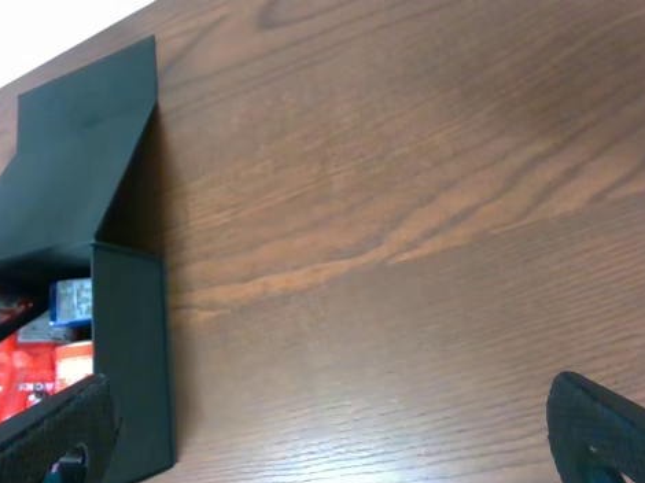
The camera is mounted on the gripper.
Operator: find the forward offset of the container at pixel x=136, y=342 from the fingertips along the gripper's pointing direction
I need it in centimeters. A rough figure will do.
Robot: 22 cm along the approach axis.
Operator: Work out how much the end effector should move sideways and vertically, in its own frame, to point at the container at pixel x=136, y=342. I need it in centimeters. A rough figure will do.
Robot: Move the gripper 15 cm to the left and 15 cm down.
